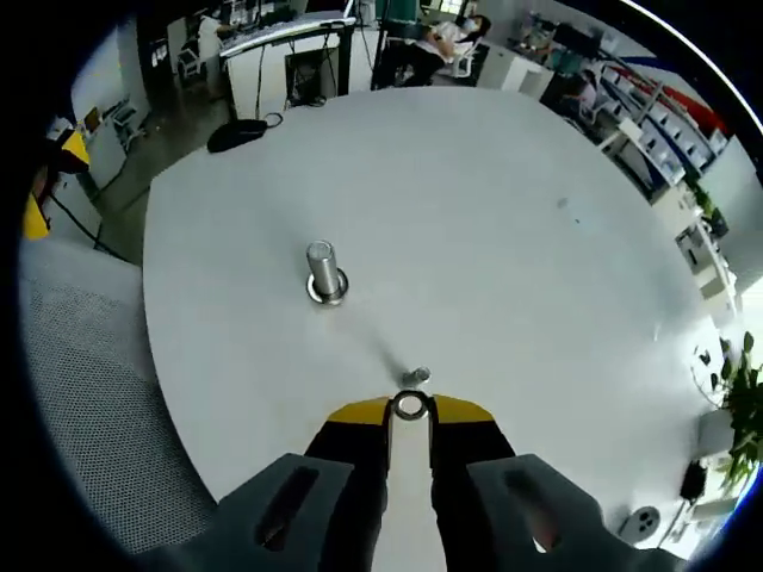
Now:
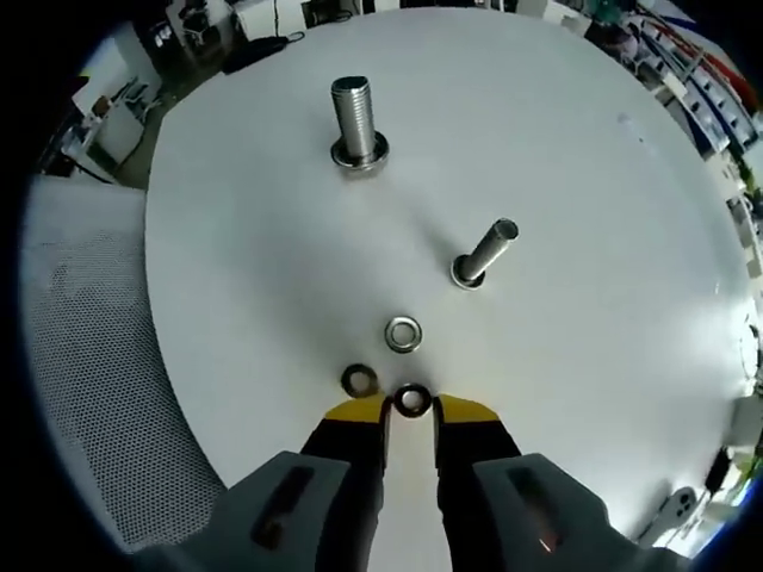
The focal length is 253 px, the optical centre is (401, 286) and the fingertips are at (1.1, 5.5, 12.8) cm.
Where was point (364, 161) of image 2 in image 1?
[331, 297]
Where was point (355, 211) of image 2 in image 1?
[324, 339]
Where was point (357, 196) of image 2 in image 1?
[326, 322]
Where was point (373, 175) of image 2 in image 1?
[338, 305]
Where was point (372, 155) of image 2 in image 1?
[337, 292]
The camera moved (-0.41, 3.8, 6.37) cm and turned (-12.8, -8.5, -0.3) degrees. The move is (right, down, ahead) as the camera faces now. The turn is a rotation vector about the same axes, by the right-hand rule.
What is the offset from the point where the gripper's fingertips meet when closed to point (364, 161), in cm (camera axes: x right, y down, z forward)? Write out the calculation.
Match in image 1: (331, 297)
Lens distortion: too large to triangulate
Estimated depth ≈ 13.5 cm
Right of the camera ≈ -2.2 cm
Down from the camera ≈ -7.4 cm
From the fingertips = (right, down, depth) - fingertips = (-2.2, -7.4, 13.5) - (1.1, 5.5, 12.8) = (-3.3, -12.9, 0.7) cm
Between the fingers? no
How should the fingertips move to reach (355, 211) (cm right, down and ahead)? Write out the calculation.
Match in image 1: (324, 339)
Lens distortion: too large to triangulate
Estimated depth ≈ 14.2 cm
Right of the camera ≈ -2.7 cm
Down from the camera ≈ -4.4 cm
From the fingertips = (right, down, depth) - fingertips = (-2.7, -4.4, 14.2) - (1.1, 5.5, 12.8) = (-3.8, -9.9, 1.4) cm
Between the fingers? no
